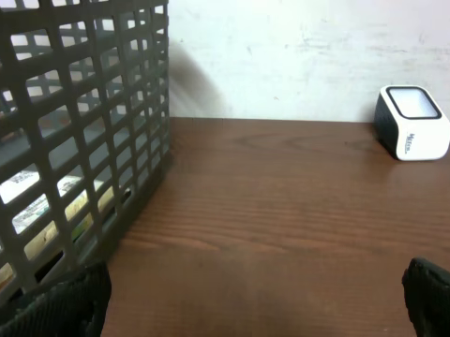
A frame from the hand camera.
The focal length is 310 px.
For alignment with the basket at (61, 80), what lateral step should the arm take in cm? 12.2 cm to the left.
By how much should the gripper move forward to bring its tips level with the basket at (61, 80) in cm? Approximately 12.6 cm.
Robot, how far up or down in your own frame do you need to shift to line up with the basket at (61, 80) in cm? It's 3.8 cm up.
